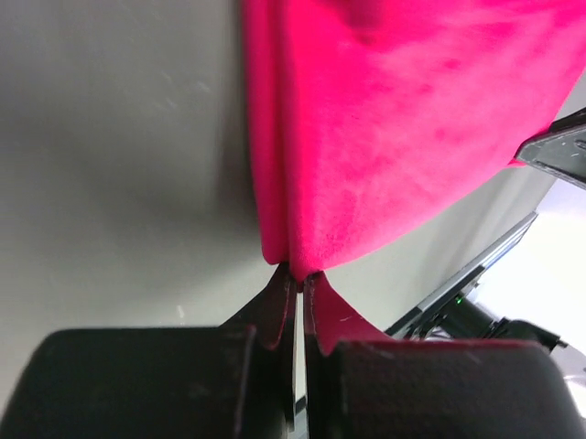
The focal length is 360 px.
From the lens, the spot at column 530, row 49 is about 18 centimetres away.
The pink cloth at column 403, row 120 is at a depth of 15 centimetres.
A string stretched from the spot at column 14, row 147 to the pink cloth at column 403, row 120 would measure 13 centimetres.
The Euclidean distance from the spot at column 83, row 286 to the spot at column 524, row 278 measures 88 centimetres.
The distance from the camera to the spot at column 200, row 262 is 13 centimetres.
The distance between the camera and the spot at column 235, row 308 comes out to 17 centimetres.
